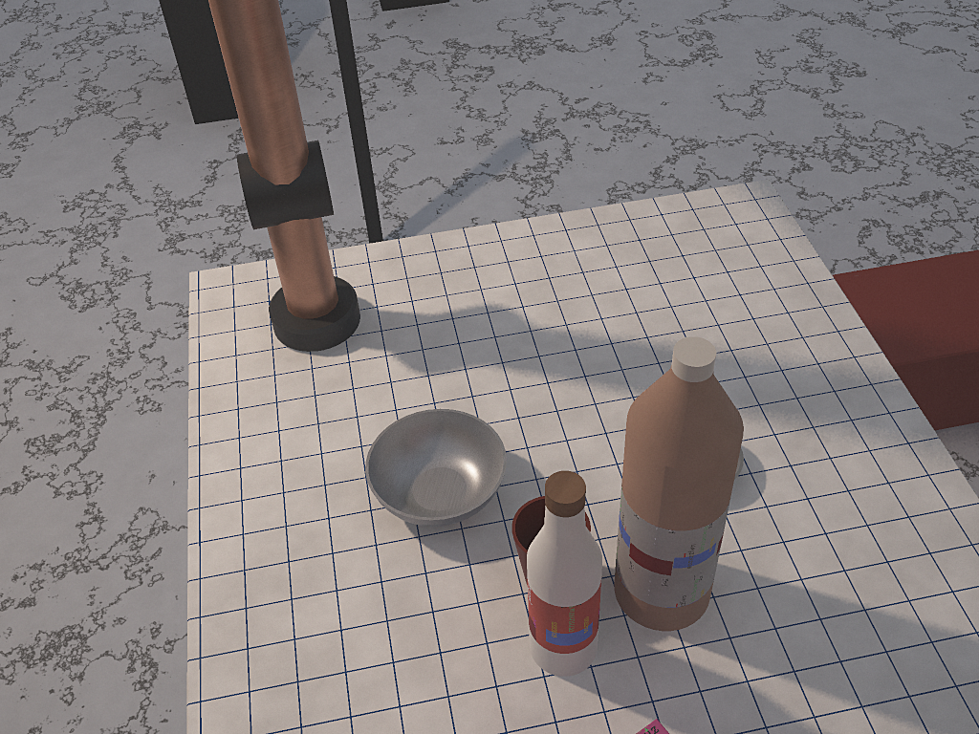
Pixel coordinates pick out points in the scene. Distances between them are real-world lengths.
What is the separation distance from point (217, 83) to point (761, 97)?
5.333 feet

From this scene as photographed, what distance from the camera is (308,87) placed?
10.753 feet

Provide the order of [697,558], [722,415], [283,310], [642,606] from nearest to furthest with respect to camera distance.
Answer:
1. [722,415]
2. [697,558]
3. [642,606]
4. [283,310]

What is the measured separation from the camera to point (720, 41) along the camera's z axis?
3.358 metres

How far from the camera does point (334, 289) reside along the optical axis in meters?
1.181

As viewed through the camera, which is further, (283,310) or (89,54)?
(89,54)

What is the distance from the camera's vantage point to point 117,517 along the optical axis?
214.2 cm

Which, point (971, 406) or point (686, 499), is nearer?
point (686, 499)

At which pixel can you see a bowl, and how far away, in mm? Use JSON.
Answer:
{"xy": [436, 466], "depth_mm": 1063}

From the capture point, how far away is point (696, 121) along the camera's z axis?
3.046 metres

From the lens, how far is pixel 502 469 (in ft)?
3.292

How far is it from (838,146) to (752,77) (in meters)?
0.419

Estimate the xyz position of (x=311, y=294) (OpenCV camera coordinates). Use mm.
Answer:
(-198, -80, 1155)

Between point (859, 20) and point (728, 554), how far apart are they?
2.937 meters

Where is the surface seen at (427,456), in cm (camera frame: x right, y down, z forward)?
(-6.3, 9.2, 106.8)

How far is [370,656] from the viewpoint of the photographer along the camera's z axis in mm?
923

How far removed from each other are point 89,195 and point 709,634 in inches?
98.87

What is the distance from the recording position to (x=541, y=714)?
2.881ft
